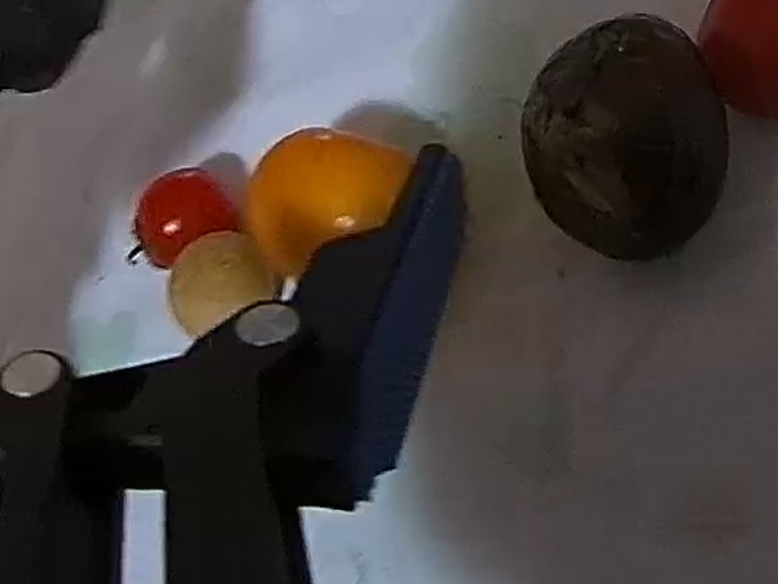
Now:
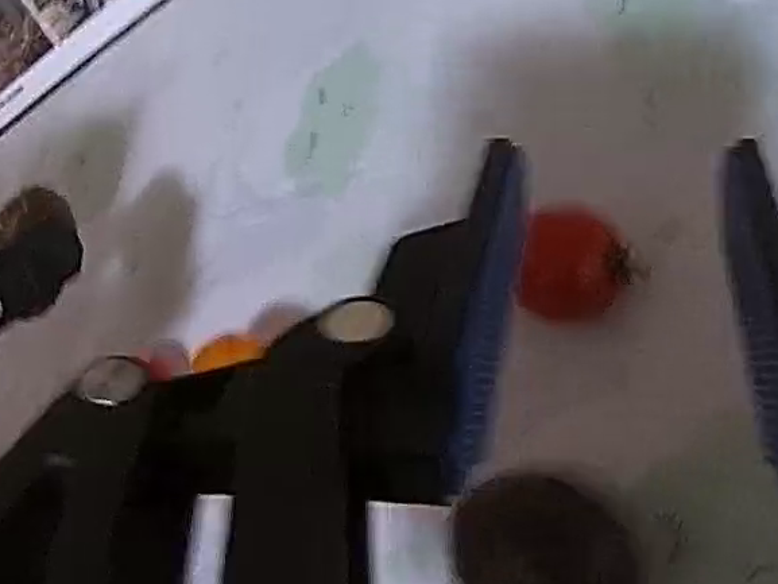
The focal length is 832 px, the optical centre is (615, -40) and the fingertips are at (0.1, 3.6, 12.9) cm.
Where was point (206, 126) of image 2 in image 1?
out of view
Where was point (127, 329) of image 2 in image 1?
[171, 137]
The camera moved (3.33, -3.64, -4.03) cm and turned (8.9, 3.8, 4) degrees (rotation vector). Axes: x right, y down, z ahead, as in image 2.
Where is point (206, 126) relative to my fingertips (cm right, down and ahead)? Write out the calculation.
Same point in image 1: out of view, so can't triangulate
Depth ≈ 31.3 cm
Right of the camera ≈ -17.1 cm
Down from the camera ≈ 6.9 cm
Offset = (right, down, depth) - fingertips = (-17.1, 6.9, 31.3) - (0.1, 3.6, 12.9) = (-17.2, 3.3, 18.4) cm
Between the fingers? no
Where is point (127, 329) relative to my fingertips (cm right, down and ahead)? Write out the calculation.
Same point in image 1: (171, 137)
Lens distortion: too large to triangulate
Depth ≈ 24.3 cm
Right of the camera ≈ -17.8 cm
Down from the camera ≈ 13.5 cm
Offset = (right, down, depth) - fingertips = (-17.8, 13.5, 24.3) - (0.1, 3.6, 12.9) = (-17.9, 9.9, 11.4) cm
Between the fingers? no
